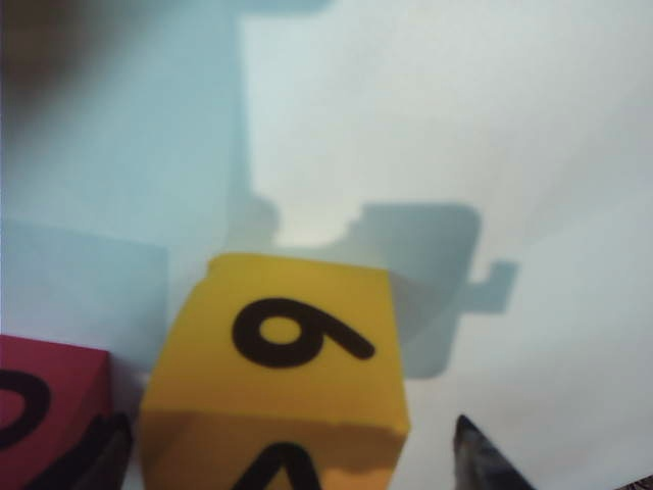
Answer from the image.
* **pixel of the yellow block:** (x=278, y=358)
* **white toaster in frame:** false
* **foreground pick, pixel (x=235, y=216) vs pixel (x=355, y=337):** pixel (x=355, y=337)
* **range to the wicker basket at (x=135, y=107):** not in frame
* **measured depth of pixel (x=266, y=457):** 8.8 centimeters
